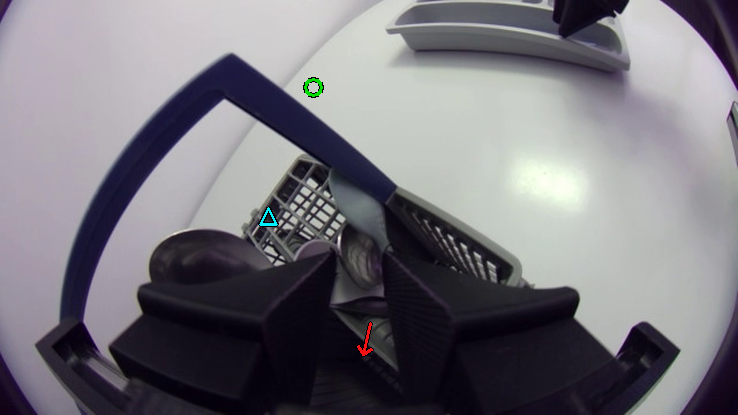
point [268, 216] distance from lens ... 16.3 centimetres.
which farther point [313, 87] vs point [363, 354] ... Point [313, 87].
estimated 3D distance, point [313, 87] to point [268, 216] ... 41.6 centimetres.
